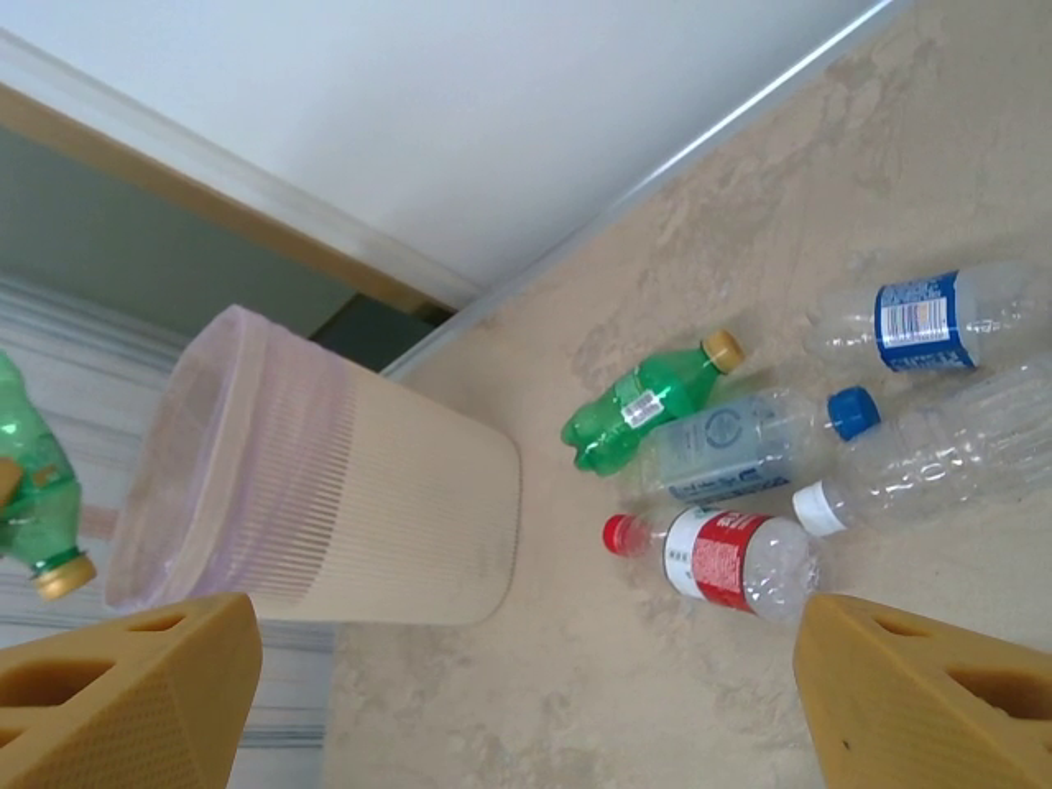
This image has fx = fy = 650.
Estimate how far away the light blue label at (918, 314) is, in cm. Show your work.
True size ≈ 5.1 cm
Endpoints: (912, 282), (928, 368)
Apparent size = √((928 - 912)² + (368 - 282)²) = 87 px
Depth = focal length · true size / apparent size = 650 · 5.1 / 87 = 38.1 cm
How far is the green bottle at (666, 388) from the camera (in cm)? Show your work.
True size ≈ 15.9 cm
Endpoints: (575, 456), (734, 339)
Apparent size = √((734 - 575)² + (456 - 339)²) = 197 px
Depth = focal length · true size / apparent size = 650 · 15.9 / 197 = 52.5 cm
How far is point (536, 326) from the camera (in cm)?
72.9
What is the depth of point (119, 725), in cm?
6.5
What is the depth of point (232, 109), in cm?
67.3
